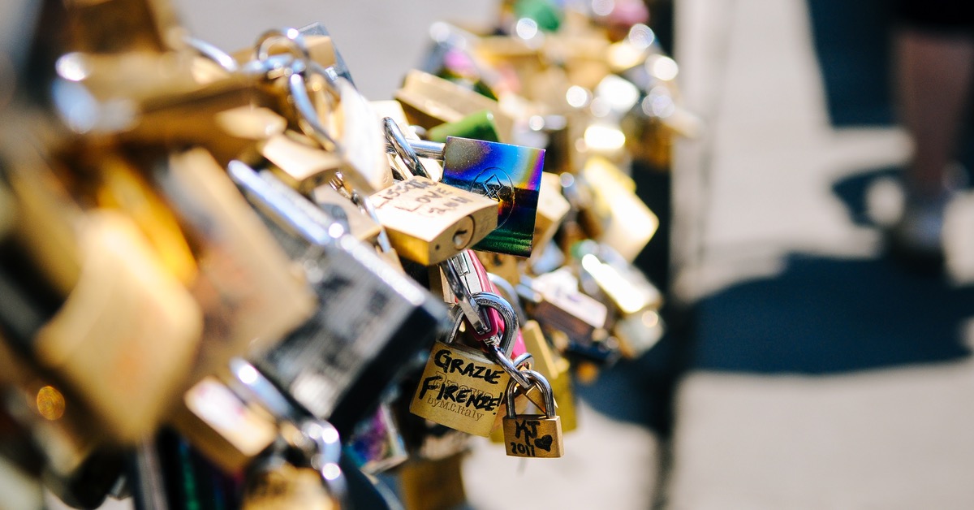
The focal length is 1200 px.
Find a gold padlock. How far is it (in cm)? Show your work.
Position in the image: (122, 330)
Opposite edges: (114, 213), (131, 442)
Size in pixels = sqrt((131 - 114)**2 + (442 - 213)**2) = 230 px
True size ~ 5.1 cm
Distance from the camera = focal length * true size / size in pixels = 1200 * 5.1 / 230 = 26.6 cm
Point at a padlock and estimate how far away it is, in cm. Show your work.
Position in the image: (344, 312)
Opposite edges: (268, 171), (377, 404)
Size in pixels = sqrt((377 - 268)**2 + (404 - 171)**2) = 257 px
True size ~ 6.4 cm
Distance from the camera = focal length * true size / size in pixels = 1200 * 6.4 / 257 = 29.9 cm
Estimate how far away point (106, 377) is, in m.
0.265
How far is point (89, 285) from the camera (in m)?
0.262
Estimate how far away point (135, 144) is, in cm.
28.0
